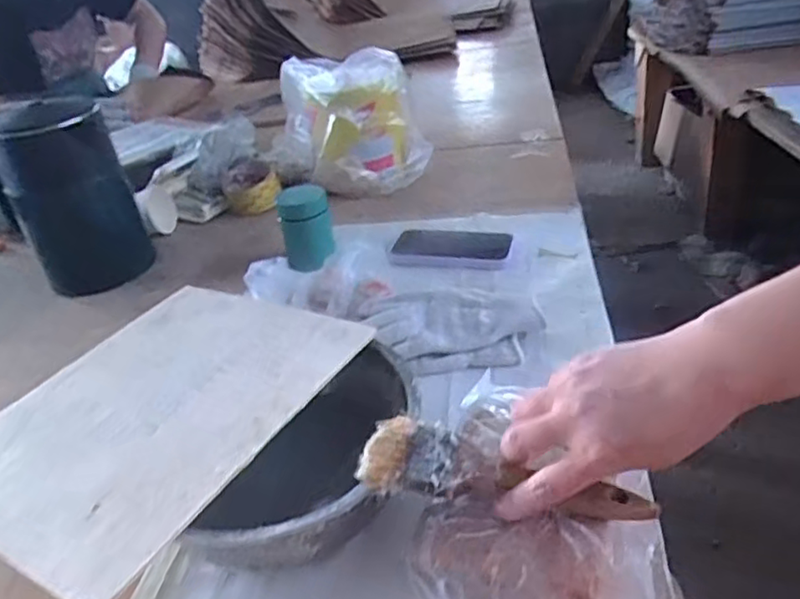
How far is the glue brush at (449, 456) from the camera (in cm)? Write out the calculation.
Edge pixels: (353, 473), (660, 509)
Physical size parallel to the image plane ≈ 19.1 cm
Size in the image = √((660 - 353)² + (509 - 473)²) = 309 px
Focal length ≈ 630 px
Depth = focal length · physical size / size in the image = 630 · 19.1 / 309 = 38.9 cm
